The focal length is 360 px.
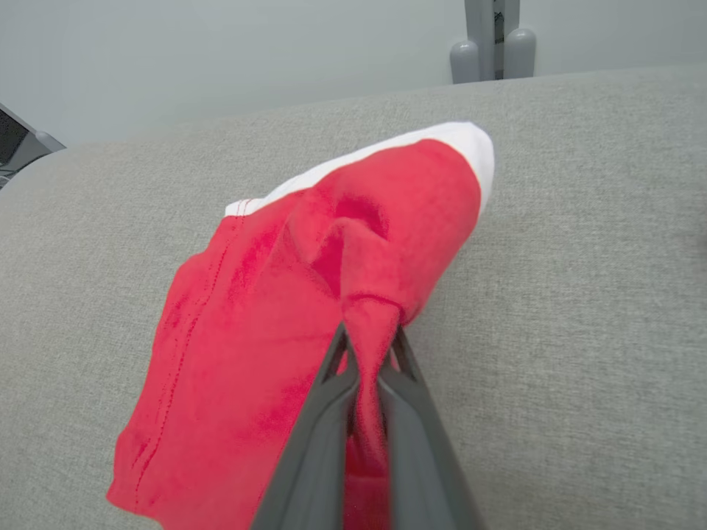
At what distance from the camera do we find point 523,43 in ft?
1.62

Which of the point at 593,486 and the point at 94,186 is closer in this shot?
the point at 593,486

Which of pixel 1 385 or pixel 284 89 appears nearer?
pixel 1 385

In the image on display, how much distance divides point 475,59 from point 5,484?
66.1 cm

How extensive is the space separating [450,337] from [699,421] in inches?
3.97

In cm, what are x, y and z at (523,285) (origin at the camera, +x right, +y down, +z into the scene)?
(8.4, 1.0, 17.7)

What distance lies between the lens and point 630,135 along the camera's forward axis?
207mm

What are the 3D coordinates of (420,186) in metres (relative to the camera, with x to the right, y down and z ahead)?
(0.019, -0.023, 0.108)

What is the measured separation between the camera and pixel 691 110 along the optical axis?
20.5cm

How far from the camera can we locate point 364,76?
585mm

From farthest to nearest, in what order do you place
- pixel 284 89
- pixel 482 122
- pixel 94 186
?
pixel 284 89
pixel 94 186
pixel 482 122

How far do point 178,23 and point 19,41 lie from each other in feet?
0.98

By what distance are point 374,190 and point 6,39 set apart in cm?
85.7

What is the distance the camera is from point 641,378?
0.461ft

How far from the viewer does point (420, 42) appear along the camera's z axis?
524 millimetres

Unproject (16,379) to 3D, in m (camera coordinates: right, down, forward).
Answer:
(-0.270, 0.091, 0.281)

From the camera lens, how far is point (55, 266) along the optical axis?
0.34 meters

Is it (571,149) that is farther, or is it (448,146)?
(571,149)

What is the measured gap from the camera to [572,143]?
217 mm

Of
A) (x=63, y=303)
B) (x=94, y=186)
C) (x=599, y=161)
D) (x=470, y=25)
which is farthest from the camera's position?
(x=470, y=25)

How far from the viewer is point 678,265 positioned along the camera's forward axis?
159 millimetres

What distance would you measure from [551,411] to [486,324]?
47 millimetres

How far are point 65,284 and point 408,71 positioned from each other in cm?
51.6
